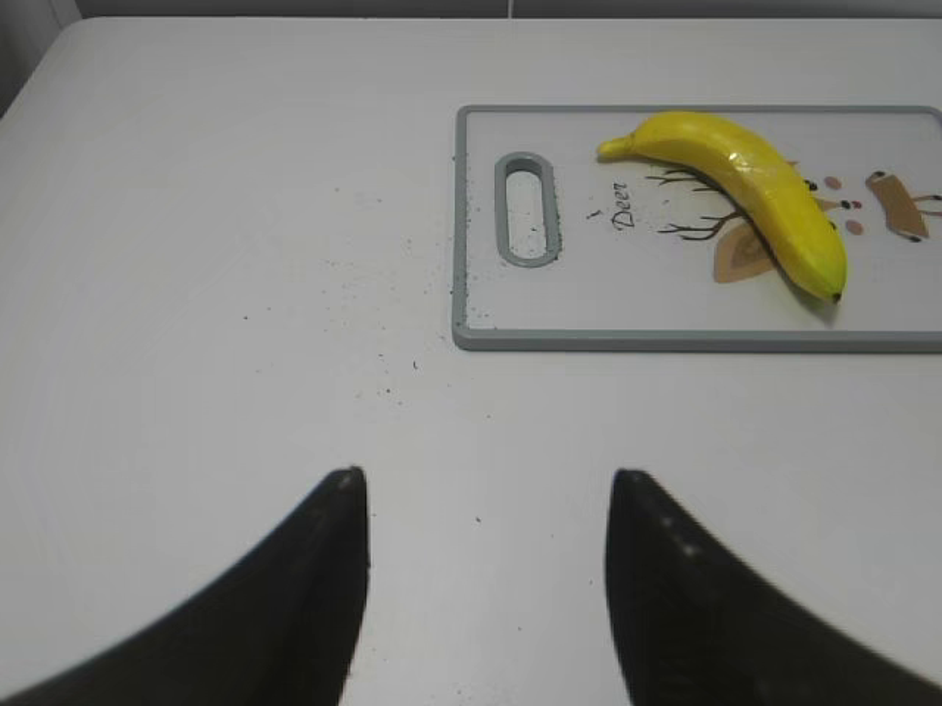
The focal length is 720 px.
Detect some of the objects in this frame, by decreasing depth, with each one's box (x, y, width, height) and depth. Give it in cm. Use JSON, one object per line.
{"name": "gray cutting board", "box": [453, 106, 489, 246], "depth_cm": 45.3}
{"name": "yellow banana", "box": [598, 112, 248, 191], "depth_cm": 44.4}

